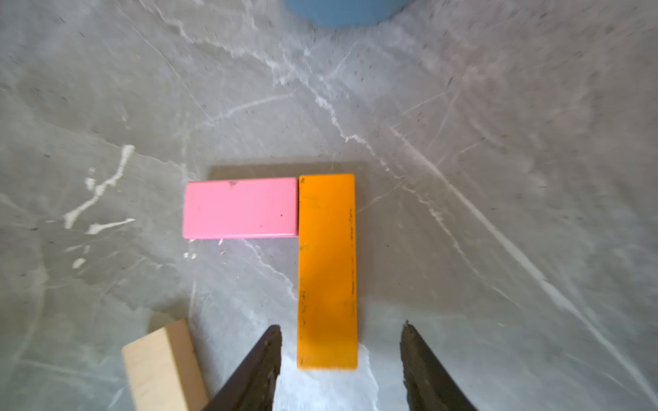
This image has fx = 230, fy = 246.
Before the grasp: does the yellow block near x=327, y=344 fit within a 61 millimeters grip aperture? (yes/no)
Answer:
yes
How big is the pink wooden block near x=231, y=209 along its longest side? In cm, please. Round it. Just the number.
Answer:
6
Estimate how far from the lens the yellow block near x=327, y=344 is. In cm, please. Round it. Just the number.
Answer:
10
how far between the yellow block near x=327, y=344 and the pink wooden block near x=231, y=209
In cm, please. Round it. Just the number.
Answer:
8
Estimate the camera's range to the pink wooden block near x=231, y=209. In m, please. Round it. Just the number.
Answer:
0.12
